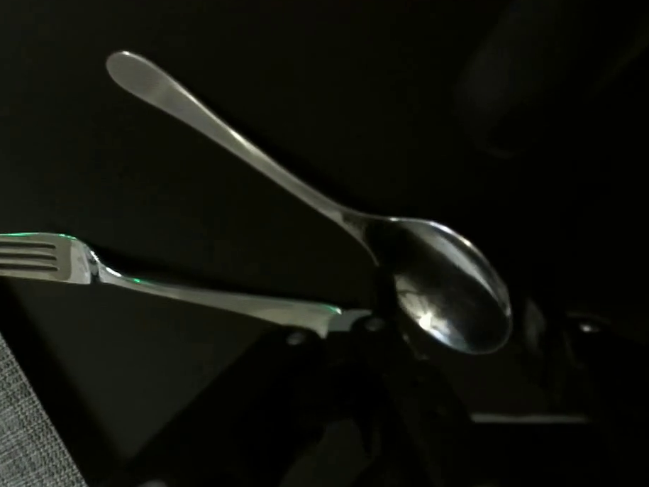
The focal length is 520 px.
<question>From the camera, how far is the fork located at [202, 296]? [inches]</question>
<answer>8.4 inches.</answer>
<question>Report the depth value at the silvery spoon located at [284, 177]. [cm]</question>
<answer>18.8 centimetres from the camera.</answer>
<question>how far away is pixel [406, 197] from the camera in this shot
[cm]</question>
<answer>Roughly 17.3 centimetres.</answer>
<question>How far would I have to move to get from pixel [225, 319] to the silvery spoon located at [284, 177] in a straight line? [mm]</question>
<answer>Just about 68 millimetres.</answer>
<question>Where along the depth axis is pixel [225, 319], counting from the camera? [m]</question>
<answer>0.218 metres.</answer>
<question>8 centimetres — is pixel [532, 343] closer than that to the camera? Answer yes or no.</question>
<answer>no</answer>
